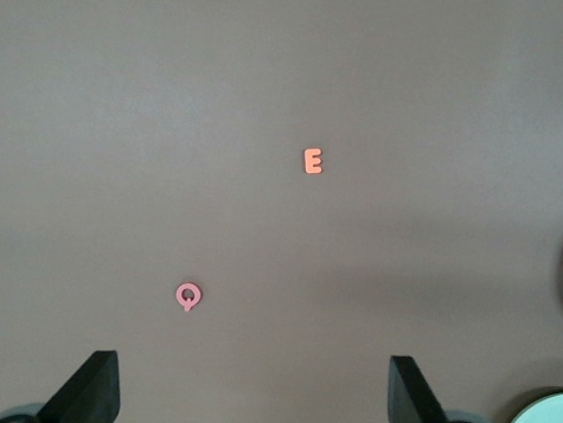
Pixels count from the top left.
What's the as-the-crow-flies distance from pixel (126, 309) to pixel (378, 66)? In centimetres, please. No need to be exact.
47 cm
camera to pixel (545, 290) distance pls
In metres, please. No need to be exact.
0.62 m
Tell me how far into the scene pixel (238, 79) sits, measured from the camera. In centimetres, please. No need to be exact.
60 cm
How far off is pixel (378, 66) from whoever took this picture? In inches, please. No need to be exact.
23 in
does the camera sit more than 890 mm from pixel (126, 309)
Nope
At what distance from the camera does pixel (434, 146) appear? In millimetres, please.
603 mm
